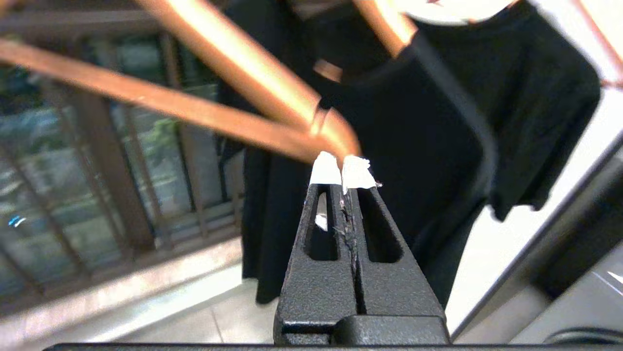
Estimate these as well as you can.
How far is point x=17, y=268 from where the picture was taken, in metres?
0.961 m or so.
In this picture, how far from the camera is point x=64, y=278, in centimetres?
It's about 101.7 cm away.
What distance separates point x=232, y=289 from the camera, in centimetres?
Looks like 131.8 cm.
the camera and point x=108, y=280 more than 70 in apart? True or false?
false
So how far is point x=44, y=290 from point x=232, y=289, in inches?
That's roughly 24.8 in.
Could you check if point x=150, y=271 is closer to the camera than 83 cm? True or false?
false
